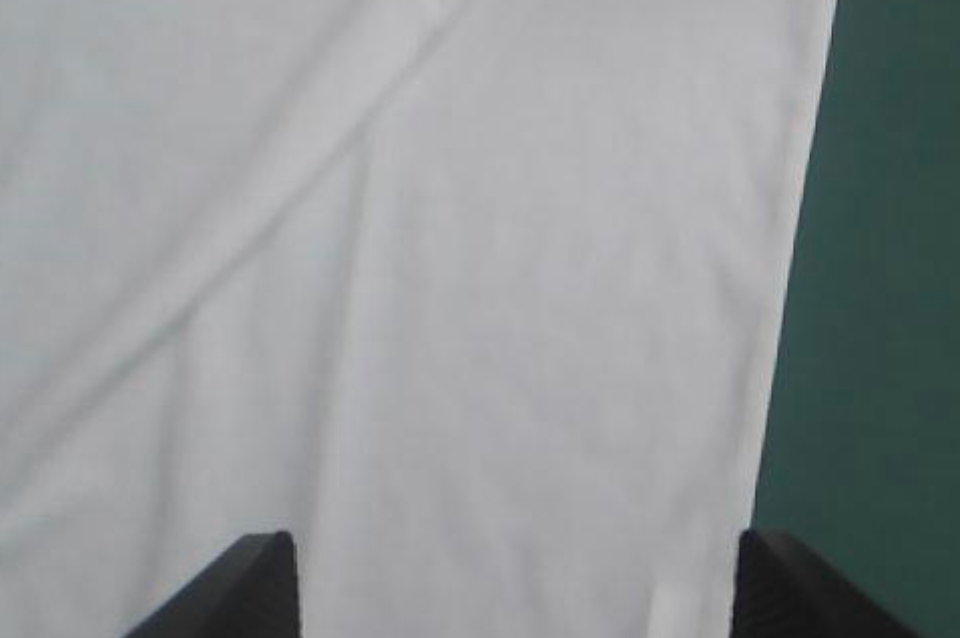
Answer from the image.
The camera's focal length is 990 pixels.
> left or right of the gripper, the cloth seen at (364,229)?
left
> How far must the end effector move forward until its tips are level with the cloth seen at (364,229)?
18.5 cm
